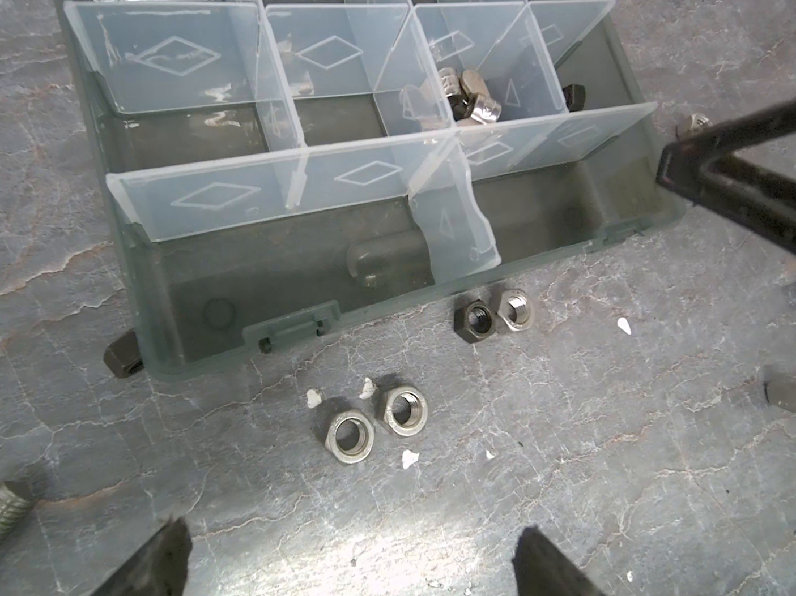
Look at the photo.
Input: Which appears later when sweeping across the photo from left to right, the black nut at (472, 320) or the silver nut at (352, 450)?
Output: the black nut
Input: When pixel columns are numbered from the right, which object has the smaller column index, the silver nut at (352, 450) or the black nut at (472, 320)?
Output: the black nut
